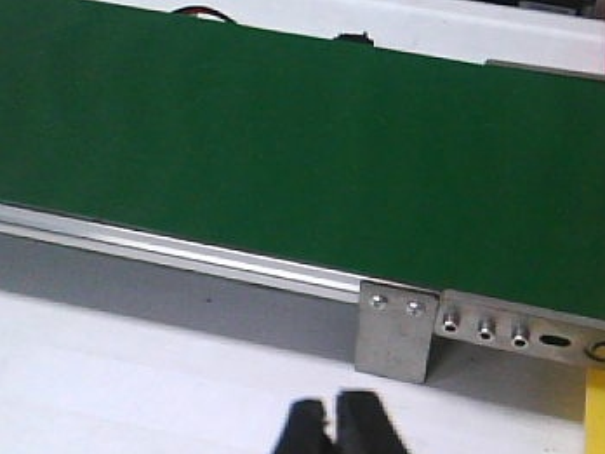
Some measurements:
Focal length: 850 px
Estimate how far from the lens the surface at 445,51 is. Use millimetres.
558
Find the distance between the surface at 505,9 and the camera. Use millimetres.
587
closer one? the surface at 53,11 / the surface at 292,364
surface at 292,364
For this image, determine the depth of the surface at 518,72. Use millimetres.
433
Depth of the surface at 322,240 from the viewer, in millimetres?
365
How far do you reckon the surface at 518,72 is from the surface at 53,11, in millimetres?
251
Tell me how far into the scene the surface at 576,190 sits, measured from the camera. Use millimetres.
381
